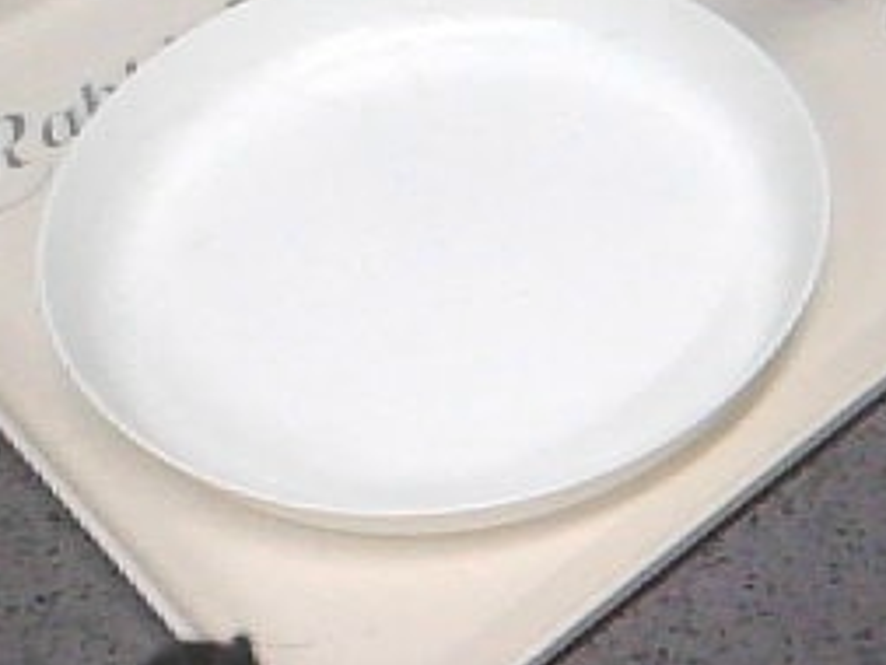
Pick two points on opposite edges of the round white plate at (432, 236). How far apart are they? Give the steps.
True span ≈ 18.1 cm
Opposite edges: (44, 277), (829, 206)
Span in the image = √((829 − 44)² + (277 − 206)²) = 788 px
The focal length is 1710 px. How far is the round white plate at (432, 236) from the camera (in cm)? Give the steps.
Distance from the camera = focal length × true span / span in the image = 1710 × 18.1 / 788 = 39.3 cm
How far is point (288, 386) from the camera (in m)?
0.387
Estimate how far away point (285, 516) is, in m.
0.358
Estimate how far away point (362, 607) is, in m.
0.353
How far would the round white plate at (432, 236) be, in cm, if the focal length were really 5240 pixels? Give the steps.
Distance from the camera = focal length × true span / span in the image = 5240 × 18.1 / 788 = 120.4 cm
